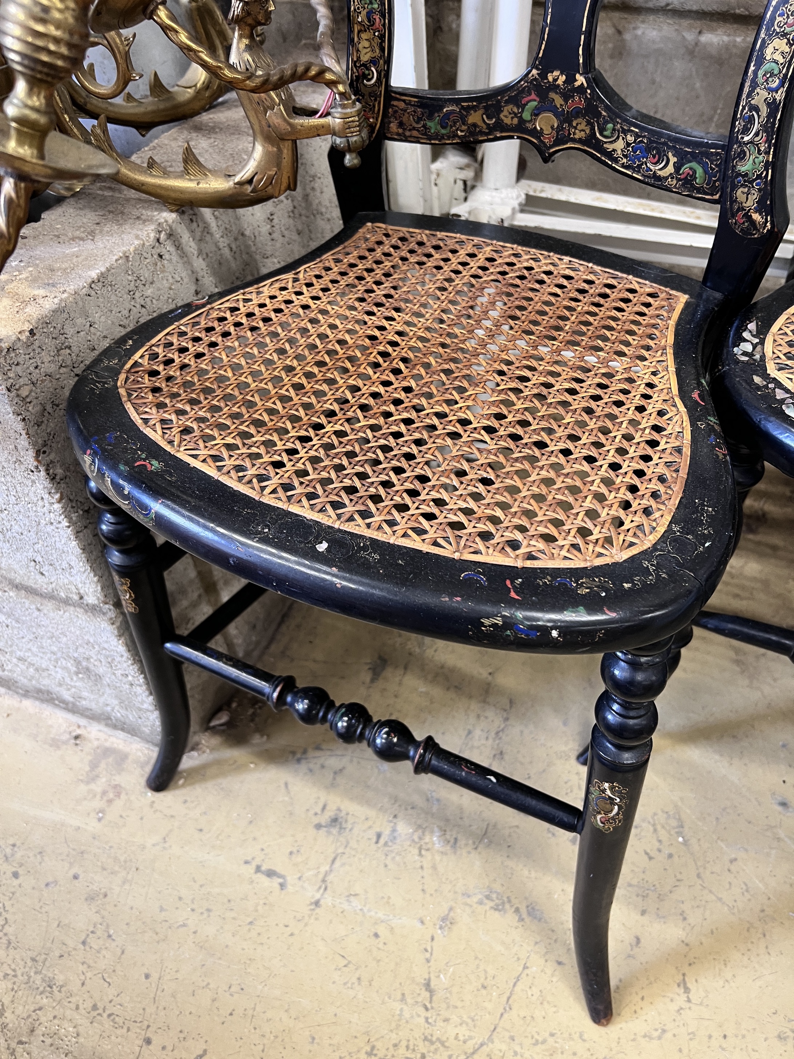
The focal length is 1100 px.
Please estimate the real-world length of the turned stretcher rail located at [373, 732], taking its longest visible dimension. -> approx. 325 millimeters
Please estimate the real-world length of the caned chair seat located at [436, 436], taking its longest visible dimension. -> approx. 413 millimeters
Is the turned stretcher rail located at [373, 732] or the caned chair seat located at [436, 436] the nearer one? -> the caned chair seat
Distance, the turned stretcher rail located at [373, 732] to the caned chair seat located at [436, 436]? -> approx. 236 millimeters
